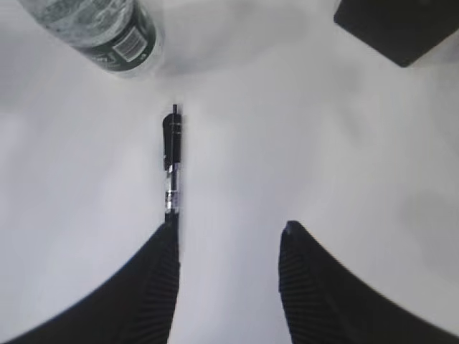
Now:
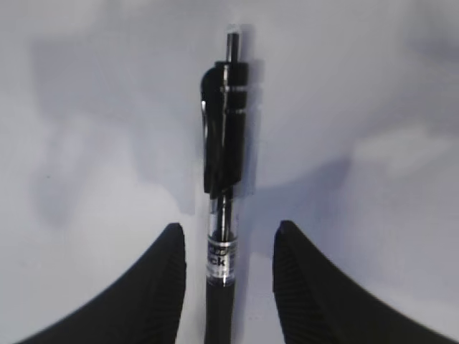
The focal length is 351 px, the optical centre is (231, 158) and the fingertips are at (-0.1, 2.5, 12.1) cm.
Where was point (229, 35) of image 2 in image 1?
[174, 105]
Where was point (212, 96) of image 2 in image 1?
[167, 126]
